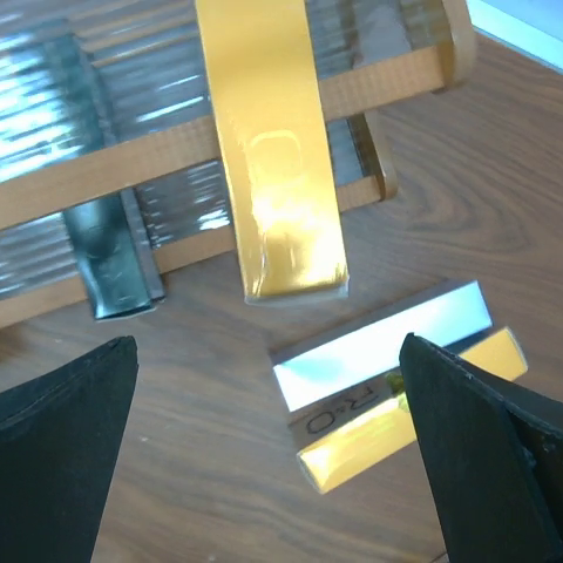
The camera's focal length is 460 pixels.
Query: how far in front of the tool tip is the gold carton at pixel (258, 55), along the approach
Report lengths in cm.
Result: 8.9
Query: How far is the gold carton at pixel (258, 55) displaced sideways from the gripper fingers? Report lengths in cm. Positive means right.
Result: -0.4
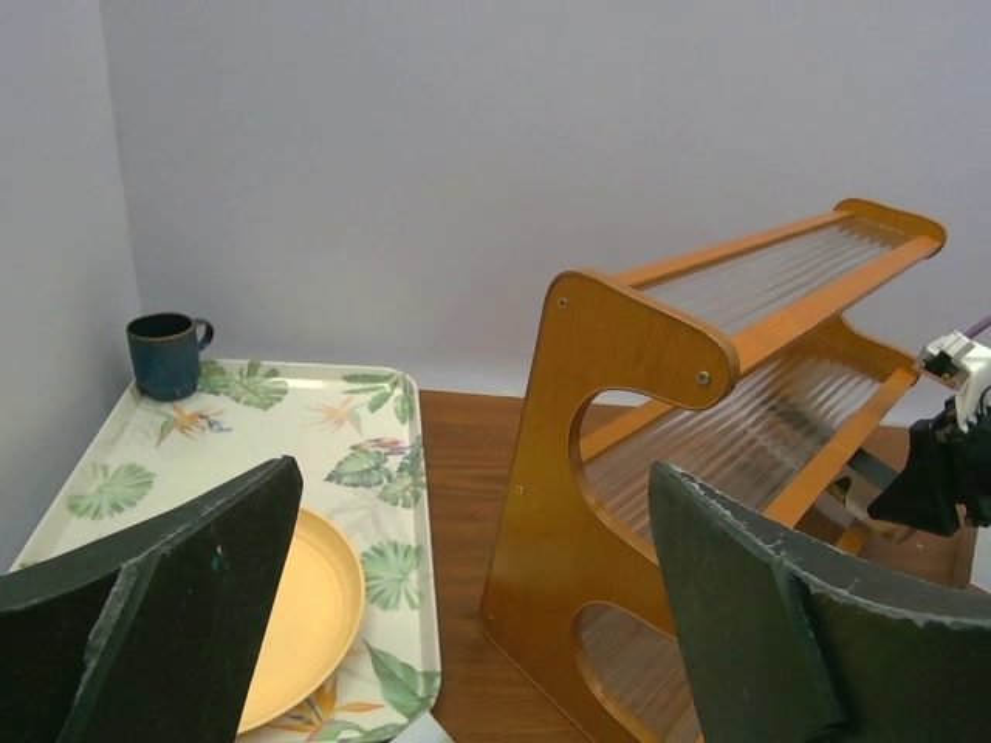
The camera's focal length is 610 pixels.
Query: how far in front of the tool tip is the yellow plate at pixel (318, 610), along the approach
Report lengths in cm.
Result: 9.0
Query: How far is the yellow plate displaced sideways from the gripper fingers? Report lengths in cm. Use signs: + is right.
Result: -13.2
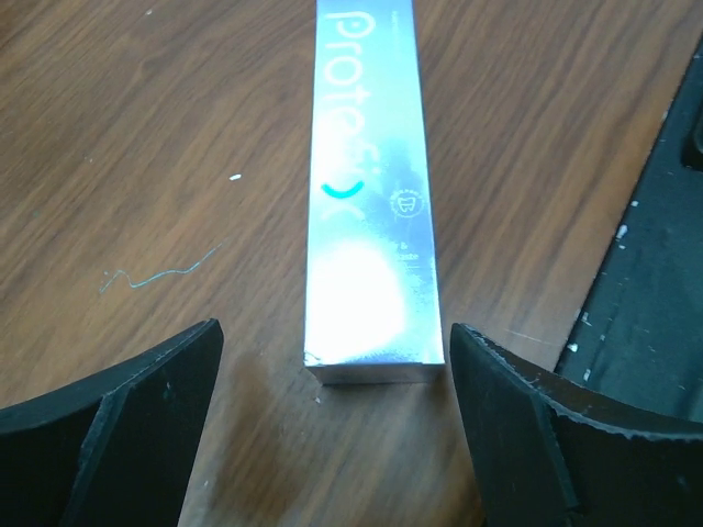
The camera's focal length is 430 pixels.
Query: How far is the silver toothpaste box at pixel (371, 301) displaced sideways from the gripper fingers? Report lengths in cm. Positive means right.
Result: 1.2
